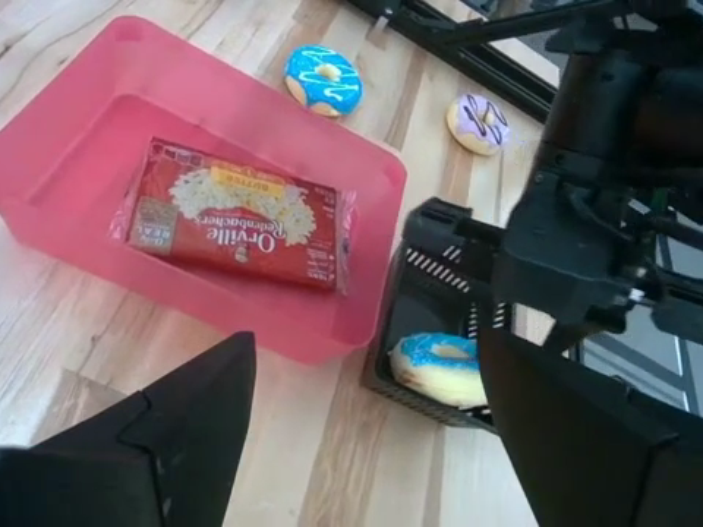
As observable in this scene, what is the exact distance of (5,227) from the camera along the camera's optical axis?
0.990 ft

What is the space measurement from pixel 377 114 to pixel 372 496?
39.1cm

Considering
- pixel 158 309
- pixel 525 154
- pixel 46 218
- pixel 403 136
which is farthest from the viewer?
pixel 525 154

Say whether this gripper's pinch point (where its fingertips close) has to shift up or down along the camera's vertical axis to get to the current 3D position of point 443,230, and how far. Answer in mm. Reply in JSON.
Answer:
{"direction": "up", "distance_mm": 41}

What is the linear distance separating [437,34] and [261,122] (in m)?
0.352

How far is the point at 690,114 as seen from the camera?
19.8cm

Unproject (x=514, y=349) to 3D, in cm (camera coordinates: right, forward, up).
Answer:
(3.2, 9.4, -1.7)

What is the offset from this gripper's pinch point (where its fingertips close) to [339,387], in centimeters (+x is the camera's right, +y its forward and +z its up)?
(-1.5, 24.8, -7.3)

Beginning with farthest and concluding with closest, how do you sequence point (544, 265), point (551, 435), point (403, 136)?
point (403, 136) → point (544, 265) → point (551, 435)

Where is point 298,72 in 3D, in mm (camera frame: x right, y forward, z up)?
(-53, 469, 189)

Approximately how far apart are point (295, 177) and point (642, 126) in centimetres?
26.6

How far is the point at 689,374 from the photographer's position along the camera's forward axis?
6.945ft

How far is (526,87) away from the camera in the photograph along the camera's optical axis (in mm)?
698

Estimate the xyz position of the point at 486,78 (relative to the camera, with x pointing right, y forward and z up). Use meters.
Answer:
(0.187, 0.668, 0.257)

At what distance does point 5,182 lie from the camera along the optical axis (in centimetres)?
27.9

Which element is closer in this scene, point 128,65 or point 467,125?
point 128,65

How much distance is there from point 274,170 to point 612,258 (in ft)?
0.949

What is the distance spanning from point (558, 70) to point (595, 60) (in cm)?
64.6

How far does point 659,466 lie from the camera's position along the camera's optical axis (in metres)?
0.058

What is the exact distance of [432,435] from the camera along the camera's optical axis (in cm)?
37.4

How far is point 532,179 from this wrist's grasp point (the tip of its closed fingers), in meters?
0.189

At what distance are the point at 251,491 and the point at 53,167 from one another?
263 millimetres

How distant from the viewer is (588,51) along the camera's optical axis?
23.8 centimetres

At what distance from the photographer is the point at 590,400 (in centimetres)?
7.1

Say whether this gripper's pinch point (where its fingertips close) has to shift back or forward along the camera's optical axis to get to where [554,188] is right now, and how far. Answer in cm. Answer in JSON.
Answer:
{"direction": "forward", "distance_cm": 14.3}

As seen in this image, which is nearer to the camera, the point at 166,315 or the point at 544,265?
the point at 544,265

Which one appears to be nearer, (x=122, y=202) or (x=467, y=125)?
(x=122, y=202)
